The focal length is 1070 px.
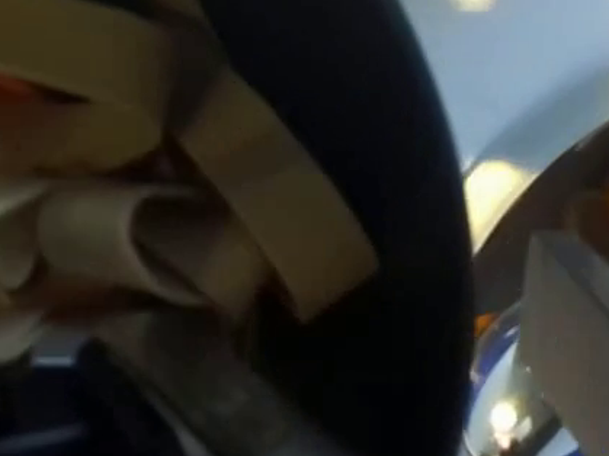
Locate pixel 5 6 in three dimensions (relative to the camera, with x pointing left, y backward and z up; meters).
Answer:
(0.040, -0.138, 0.030)

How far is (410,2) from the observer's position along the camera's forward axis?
200mm

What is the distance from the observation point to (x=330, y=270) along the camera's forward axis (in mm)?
145

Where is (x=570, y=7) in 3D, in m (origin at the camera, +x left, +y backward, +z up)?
(-0.049, -0.204, 0.041)

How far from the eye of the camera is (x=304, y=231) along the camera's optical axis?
0.144m

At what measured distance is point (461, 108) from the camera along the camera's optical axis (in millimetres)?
209

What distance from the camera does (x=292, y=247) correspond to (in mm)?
144

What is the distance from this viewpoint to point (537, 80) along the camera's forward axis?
0.209 meters

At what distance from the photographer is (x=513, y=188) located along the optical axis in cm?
21.6

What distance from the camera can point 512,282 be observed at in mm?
238

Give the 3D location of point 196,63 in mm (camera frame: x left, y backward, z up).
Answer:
(15, -149, 23)

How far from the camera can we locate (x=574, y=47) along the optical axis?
20.7cm
